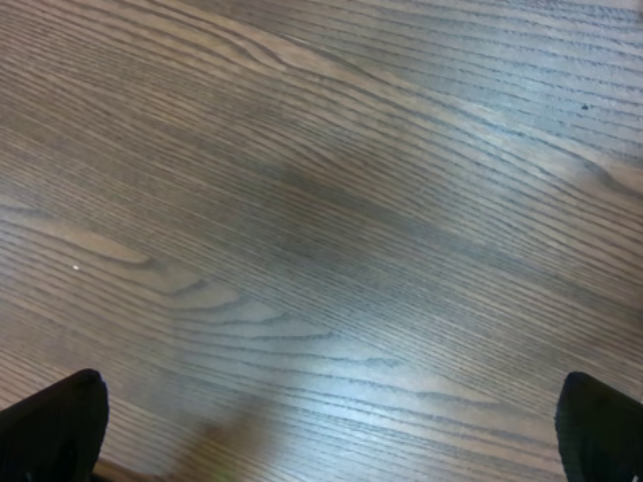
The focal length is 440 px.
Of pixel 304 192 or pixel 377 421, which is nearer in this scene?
pixel 304 192

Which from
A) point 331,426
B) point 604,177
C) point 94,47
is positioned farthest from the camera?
point 331,426

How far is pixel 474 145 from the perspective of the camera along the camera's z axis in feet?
0.819

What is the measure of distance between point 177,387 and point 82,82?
0.221 m

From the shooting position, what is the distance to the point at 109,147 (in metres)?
0.288

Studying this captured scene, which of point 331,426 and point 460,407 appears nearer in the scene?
point 460,407

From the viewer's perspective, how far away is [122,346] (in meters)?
0.324

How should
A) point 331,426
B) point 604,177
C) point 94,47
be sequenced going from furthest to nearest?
point 331,426 → point 94,47 → point 604,177

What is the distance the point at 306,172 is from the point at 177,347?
15.9cm

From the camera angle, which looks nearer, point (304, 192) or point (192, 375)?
point (304, 192)

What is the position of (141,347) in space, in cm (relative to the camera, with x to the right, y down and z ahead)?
(-13.3, 7.8, 32.1)

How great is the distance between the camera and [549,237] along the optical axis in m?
0.254

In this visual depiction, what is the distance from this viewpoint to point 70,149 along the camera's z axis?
0.292 meters

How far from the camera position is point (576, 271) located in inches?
10.08

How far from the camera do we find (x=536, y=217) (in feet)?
0.829

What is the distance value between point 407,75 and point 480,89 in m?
0.041

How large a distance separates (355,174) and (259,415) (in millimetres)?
188

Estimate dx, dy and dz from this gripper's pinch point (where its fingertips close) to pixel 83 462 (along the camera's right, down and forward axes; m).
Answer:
(-0.048, 0.010, -0.009)

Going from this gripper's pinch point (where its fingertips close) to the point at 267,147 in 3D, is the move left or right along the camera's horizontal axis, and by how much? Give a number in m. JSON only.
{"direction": "left", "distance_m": 0.034}

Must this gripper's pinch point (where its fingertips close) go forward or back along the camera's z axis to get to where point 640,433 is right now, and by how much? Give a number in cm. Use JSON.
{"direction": "back", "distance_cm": 2.6}

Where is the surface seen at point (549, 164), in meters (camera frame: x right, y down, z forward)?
(0.130, -0.044, 0.245)

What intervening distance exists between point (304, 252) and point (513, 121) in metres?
0.146

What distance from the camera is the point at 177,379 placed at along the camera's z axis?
0.322 m

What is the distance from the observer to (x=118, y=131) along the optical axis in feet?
0.932

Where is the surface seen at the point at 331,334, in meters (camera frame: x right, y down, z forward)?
(0.007, 0.062, 0.293)

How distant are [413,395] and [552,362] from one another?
0.299ft

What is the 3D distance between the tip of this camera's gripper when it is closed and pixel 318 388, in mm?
220
